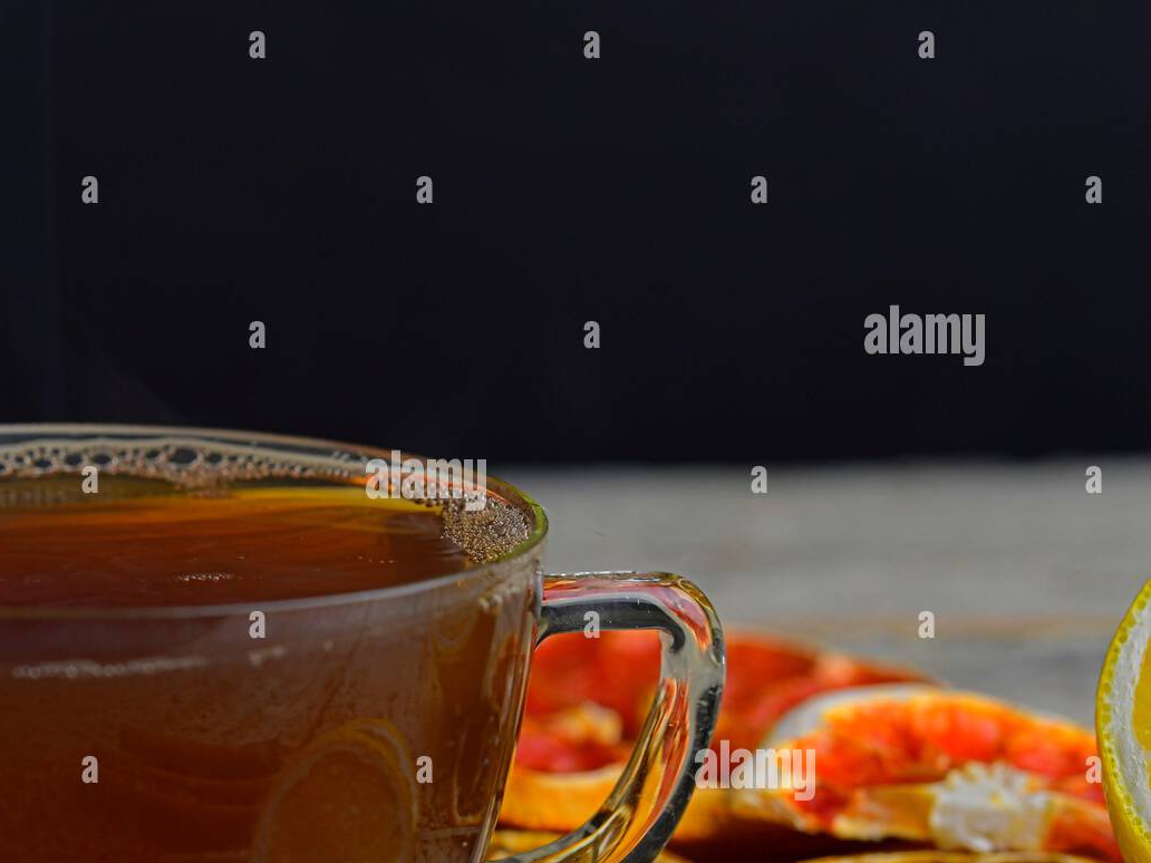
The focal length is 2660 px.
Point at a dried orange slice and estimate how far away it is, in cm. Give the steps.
Position in the image: (615, 709)
Endpoints: (516, 756), (919, 675)
Span in the image = √((919 − 516)² + (756 − 675)²) = 411 px
Real span ≈ 5.6 cm
Depth = focal length × real span / span in the image = 2660 × 5.6 / 411 = 36.2 cm
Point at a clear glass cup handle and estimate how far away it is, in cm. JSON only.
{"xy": [641, 785], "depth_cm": 26.2}
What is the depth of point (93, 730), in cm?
22.7
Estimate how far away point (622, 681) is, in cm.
36.8
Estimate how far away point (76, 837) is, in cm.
22.8
